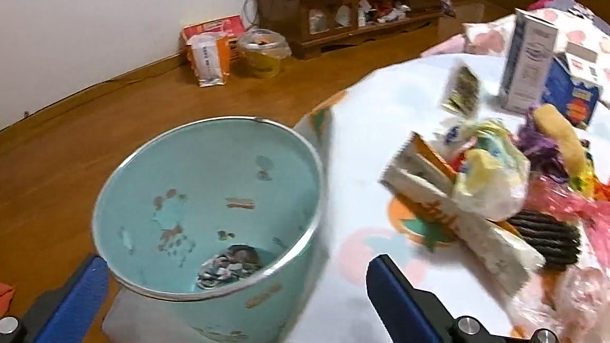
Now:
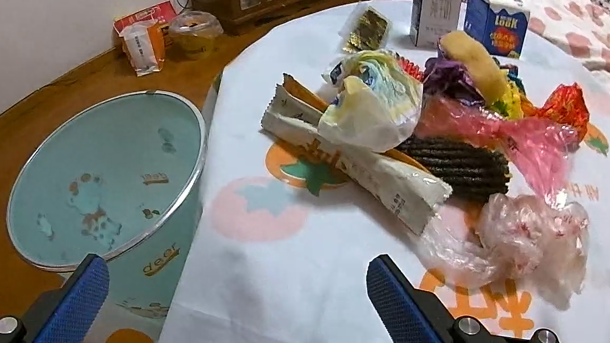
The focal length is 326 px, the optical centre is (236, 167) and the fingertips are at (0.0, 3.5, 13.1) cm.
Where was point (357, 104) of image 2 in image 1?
[490, 178]
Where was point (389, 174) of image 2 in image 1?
[498, 241]
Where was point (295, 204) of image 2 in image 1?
[415, 259]
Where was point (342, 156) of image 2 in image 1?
[458, 219]
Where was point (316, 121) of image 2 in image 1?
[442, 184]
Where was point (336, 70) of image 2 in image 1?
[451, 133]
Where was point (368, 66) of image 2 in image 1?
[487, 137]
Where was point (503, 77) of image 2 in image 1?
[584, 156]
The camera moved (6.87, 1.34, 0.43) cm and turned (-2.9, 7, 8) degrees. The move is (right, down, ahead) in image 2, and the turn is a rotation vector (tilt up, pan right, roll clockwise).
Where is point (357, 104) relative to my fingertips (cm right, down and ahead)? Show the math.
In image 1: (490, 178)
Lens distortion: too large to triangulate
Depth by eye ≈ 16.9 cm
Right of the camera ≈ 6.7 cm
Down from the camera ≈ -3.5 cm
Offset = (right, down, depth) - fingertips = (6.7, -3.5, 16.9) - (0.0, 3.5, 13.1) = (6.7, -7.0, 3.8) cm
Between the fingers? no
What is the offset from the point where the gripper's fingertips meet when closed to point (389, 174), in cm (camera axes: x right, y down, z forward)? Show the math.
In image 1: (498, 241)
Lens distortion: too large to triangulate
Depth by eye ≈ 18.1 cm
Right of the camera ≈ 9.2 cm
Down from the camera ≈ 0.4 cm
Offset = (right, down, depth) - fingertips = (9.2, 0.4, 18.1) - (0.0, 3.5, 13.1) = (9.2, -3.1, 5.0) cm
Between the fingers? no
